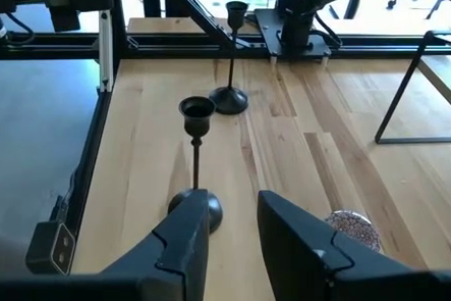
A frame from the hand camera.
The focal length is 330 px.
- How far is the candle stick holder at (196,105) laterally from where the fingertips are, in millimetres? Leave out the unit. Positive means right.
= -20
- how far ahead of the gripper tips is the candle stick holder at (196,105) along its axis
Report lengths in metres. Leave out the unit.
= 0.198
